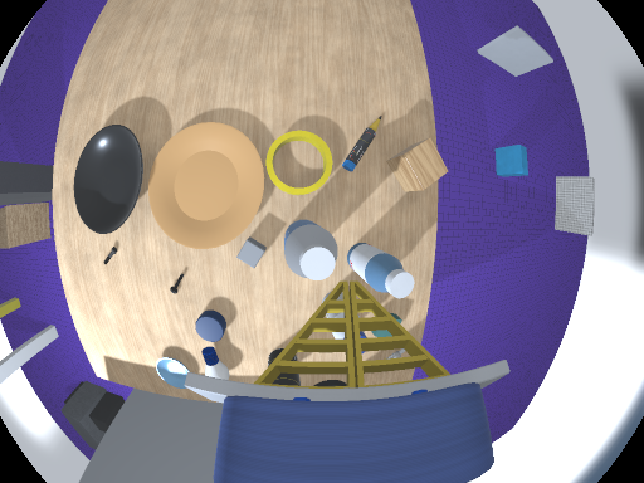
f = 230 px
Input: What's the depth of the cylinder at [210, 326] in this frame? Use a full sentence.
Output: The depth at the cylinder at [210, 326] is 319 mm.
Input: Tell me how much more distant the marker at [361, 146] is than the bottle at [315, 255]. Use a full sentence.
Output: The extra depth of the marker at [361, 146] over the bottle at [315, 255] is 126 mm.
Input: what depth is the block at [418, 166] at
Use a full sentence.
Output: The z-distance from the camera to the block at [418, 166] is 296 mm.
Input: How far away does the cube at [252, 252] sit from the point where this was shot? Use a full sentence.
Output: Along the camera's viewing axis, the cube at [252, 252] is 307 mm out.
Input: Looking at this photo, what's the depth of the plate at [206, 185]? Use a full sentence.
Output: The range from the camera to the plate at [206, 185] is 306 mm.
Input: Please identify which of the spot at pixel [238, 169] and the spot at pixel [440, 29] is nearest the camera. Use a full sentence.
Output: Of the two, the spot at pixel [238, 169] and the spot at pixel [440, 29], the one nearest the camera is the spot at pixel [238, 169].
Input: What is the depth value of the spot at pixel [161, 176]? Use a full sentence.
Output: Relative to the camera, the spot at pixel [161, 176] sits at a depth of 282 mm.
